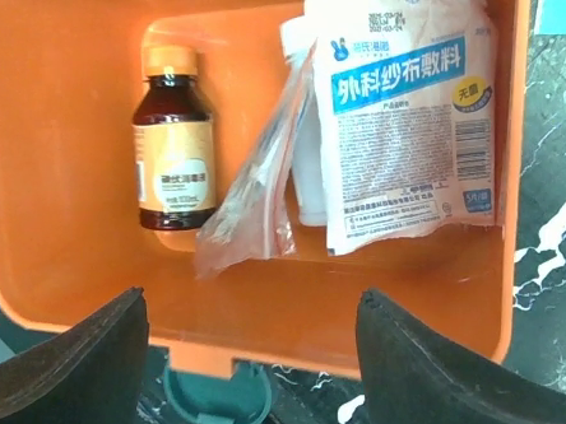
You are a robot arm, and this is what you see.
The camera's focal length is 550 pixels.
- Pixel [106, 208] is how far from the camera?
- 30 cm.
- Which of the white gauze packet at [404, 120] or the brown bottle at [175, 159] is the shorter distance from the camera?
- The white gauze packet.
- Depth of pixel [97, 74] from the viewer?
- 30 cm.
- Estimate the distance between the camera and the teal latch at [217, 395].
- 23 cm.
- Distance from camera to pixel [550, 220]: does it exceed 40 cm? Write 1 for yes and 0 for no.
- 0
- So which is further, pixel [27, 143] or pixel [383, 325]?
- Pixel [27, 143].
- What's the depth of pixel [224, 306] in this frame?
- 25 cm.
